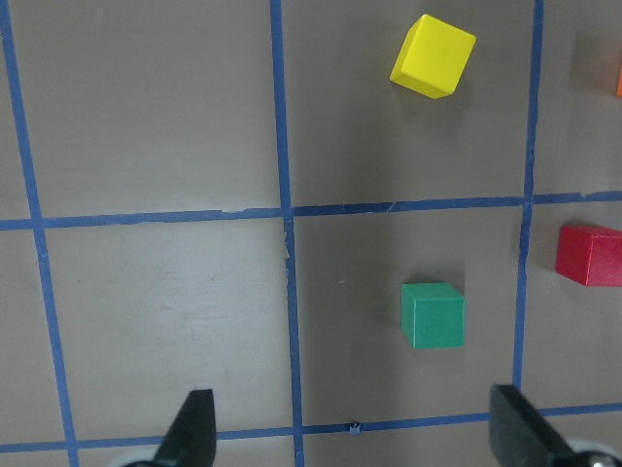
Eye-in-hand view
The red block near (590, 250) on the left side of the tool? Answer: nope
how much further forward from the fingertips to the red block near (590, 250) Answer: 260mm
